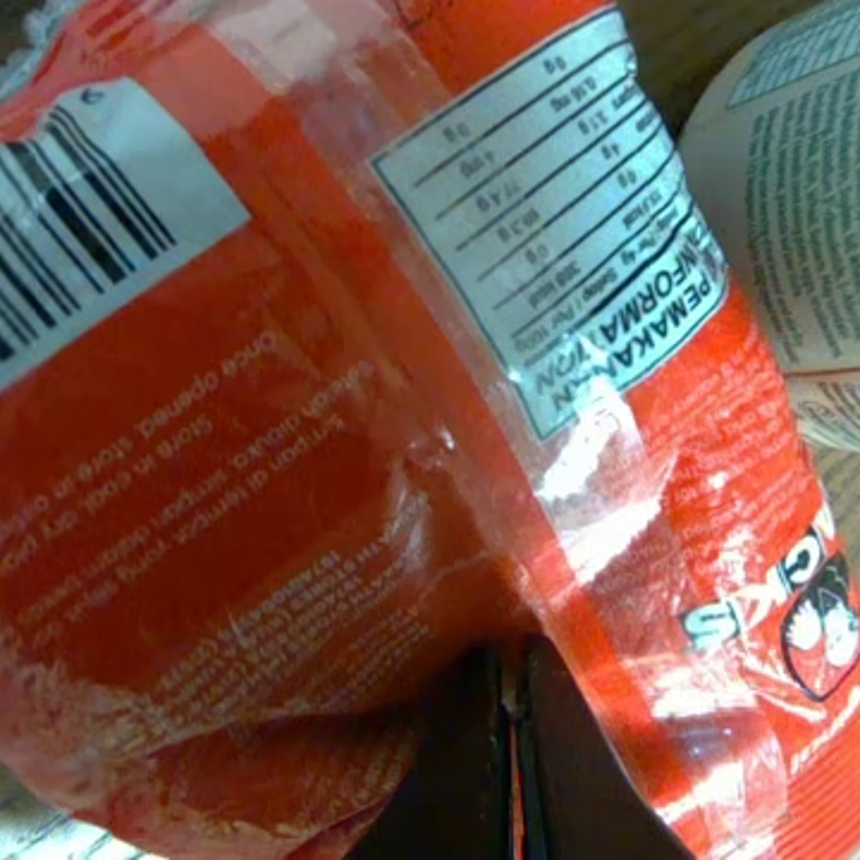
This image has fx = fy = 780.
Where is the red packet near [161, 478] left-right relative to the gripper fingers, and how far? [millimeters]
Left 30 mm.
